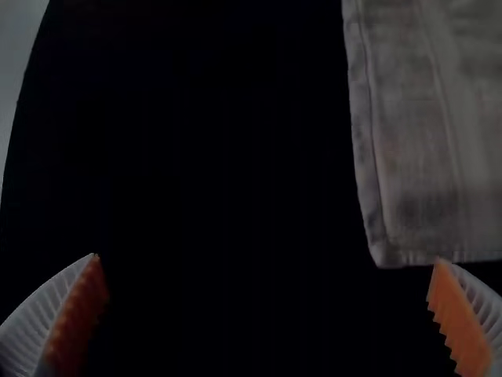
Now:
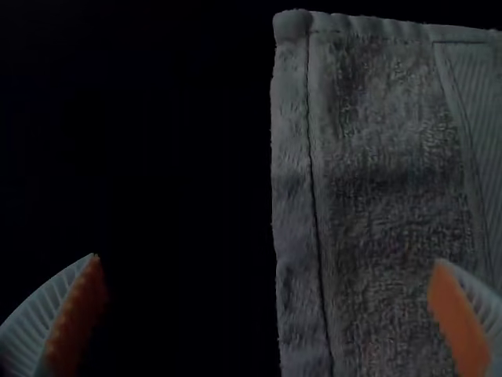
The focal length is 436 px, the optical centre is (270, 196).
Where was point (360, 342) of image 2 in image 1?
[376, 52]
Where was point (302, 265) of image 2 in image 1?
[353, 31]
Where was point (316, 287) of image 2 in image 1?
[359, 36]
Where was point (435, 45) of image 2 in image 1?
out of view
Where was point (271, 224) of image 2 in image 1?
[342, 20]
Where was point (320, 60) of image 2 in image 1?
out of view
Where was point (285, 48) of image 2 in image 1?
out of view
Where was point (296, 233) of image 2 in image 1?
[351, 22]
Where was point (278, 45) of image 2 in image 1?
out of view
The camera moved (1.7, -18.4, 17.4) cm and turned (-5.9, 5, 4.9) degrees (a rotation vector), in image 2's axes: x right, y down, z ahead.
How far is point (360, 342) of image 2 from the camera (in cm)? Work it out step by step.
Match in image 1: (376, 52)
Lens distortion: too large to triangulate
Depth ~ 11.7 cm
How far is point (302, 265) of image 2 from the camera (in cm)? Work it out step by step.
Match in image 1: (353, 31)
Lens distortion: too large to triangulate
Depth ~ 12.5 cm
